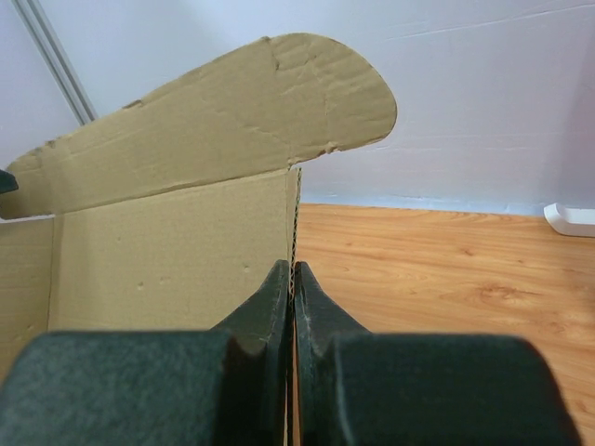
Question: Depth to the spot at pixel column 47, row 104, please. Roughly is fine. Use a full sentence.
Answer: Along the camera's viewing axis, the spot at pixel column 47, row 104 is 71 cm out.

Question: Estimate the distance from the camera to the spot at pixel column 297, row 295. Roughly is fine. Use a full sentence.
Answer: In this image, the depth of the spot at pixel column 297, row 295 is roughly 11 cm.

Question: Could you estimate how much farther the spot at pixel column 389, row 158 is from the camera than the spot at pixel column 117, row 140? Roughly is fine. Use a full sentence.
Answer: The offset in depth of the spot at pixel column 389, row 158 relative to the spot at pixel column 117, row 140 is 31 cm.

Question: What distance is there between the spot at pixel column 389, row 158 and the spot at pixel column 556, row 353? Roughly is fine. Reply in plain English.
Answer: Straight-line distance, the spot at pixel column 389, row 158 to the spot at pixel column 556, row 353: 32 cm.

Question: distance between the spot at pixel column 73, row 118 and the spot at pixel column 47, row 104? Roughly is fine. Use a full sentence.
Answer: The segment joining the spot at pixel column 73, row 118 and the spot at pixel column 47, row 104 has a length of 5 cm.

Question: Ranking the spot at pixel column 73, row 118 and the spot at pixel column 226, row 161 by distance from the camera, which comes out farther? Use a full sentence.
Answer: Of the spot at pixel column 73, row 118 and the spot at pixel column 226, row 161, the one with the larger depth is the spot at pixel column 73, row 118.

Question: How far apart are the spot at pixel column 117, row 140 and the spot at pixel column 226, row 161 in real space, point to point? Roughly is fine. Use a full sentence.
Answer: Taking depth into account, the spot at pixel column 117, row 140 and the spot at pixel column 226, row 161 are 9 cm apart.

